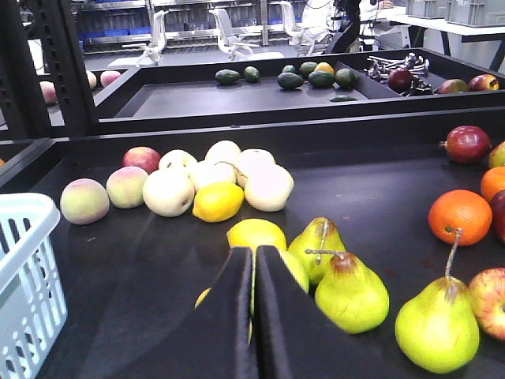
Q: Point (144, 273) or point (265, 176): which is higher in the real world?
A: Point (265, 176).
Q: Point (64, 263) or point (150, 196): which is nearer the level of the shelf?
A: Point (64, 263).
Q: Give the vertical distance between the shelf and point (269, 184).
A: Around 2 inches.
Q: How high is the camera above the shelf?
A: Around 14 inches.
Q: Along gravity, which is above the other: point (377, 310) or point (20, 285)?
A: Point (20, 285).
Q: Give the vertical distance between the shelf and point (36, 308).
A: Around 3 inches.
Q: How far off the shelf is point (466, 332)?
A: Around 2 inches.
